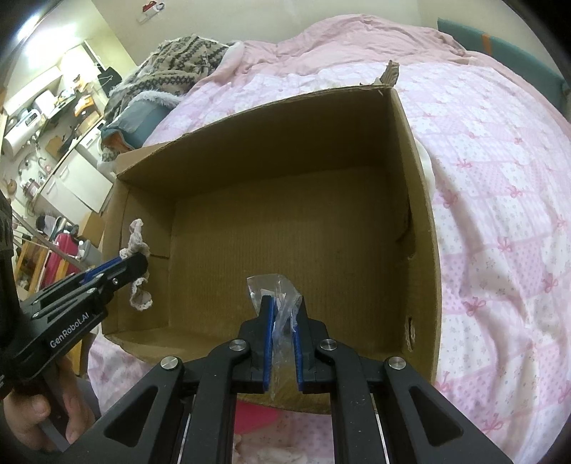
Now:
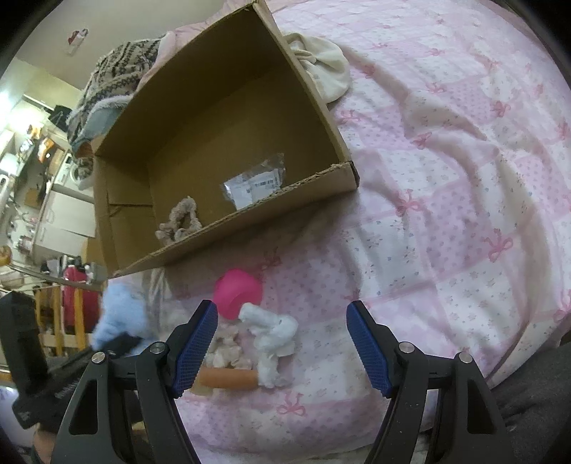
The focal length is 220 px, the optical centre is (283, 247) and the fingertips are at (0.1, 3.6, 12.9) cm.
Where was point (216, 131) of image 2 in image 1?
[273, 213]
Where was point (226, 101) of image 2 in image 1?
[295, 179]
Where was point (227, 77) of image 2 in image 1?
[310, 157]
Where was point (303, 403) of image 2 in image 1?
out of view
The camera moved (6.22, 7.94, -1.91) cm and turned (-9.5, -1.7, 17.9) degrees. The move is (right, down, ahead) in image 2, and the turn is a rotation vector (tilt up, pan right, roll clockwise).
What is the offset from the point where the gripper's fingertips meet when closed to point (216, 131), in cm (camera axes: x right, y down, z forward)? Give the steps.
In image 1: (273, 213)
Lens distortion: too large to triangulate
Estimated depth ≈ 23.9 cm
Right of the camera ≈ -8.5 cm
Down from the camera ≈ -14.6 cm
From the fingertips = (right, down, depth) - fingertips = (-8.5, -14.6, 23.9) - (0.1, 3.6, 12.9) = (-8.6, -18.2, 11.0) cm
Would closing now pinch that exact spot? no
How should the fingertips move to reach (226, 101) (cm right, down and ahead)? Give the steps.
In image 1: (295, 179)
Lens distortion: too large to triangulate
Estimated depth ≈ 22.9 cm
Right of the camera ≈ -7.3 cm
Down from the camera ≈ -18.7 cm
From the fingertips = (right, down, depth) - fingertips = (-7.3, -18.7, 22.9) - (0.1, 3.6, 12.9) = (-7.4, -22.3, 10.0) cm
Would closing now pinch that exact spot? no
